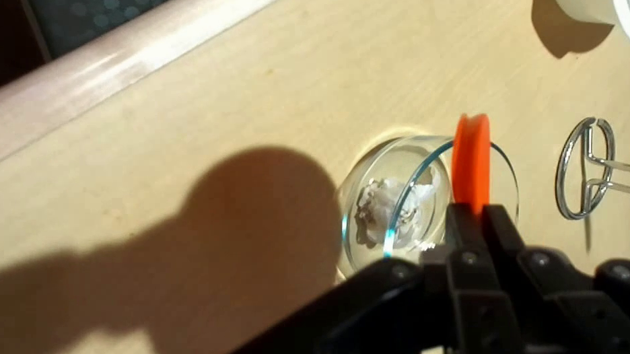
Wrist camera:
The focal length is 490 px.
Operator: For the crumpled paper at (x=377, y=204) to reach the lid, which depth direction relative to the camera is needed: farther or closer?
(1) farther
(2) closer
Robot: (2) closer
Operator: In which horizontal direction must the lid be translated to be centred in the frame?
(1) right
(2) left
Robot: (2) left
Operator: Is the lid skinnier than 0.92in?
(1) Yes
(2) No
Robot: (1) Yes
